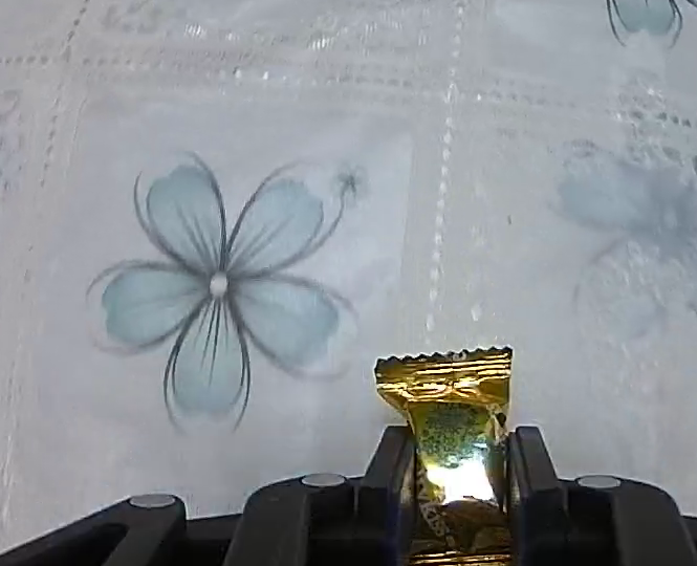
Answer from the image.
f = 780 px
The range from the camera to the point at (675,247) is 22.8 cm.
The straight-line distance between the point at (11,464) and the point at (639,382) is 19.6 cm.
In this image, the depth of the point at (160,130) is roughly 24.1 cm.
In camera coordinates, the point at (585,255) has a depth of 22.8 cm.
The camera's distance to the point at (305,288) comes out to 23.1 cm.
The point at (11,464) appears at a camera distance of 22.5 cm.
